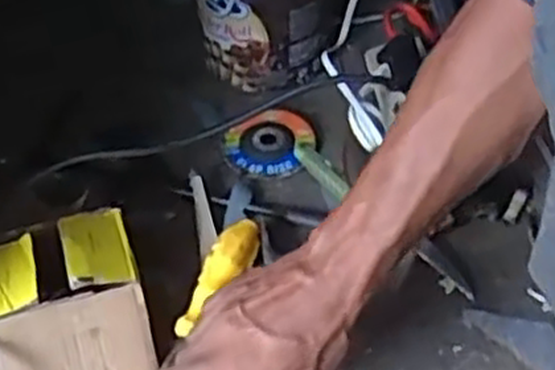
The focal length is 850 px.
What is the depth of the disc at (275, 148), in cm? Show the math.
Opposite edges: (222, 143), (318, 143)
True span ≈ 8.6 cm
Span in the image = 318 - 222 = 96 px
Distance = focal length · true span / span in the image = 850 · 8.6 / 96 = 76.1 cm
